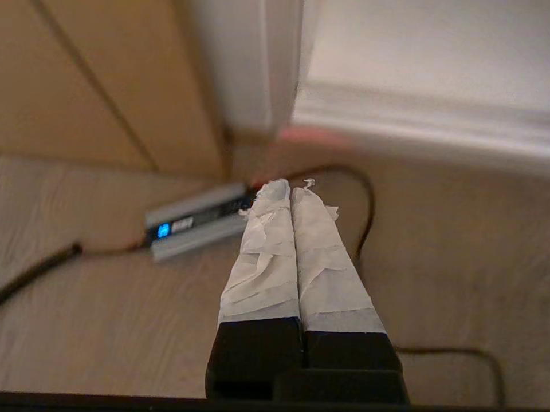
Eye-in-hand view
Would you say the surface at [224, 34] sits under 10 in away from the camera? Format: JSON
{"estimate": false}
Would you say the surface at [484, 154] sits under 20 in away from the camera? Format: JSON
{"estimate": false}
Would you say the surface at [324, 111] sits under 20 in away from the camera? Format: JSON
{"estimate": false}
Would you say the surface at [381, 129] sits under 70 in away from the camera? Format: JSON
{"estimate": true}
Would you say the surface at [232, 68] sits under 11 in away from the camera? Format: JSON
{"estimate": false}
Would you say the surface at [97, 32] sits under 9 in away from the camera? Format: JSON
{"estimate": false}
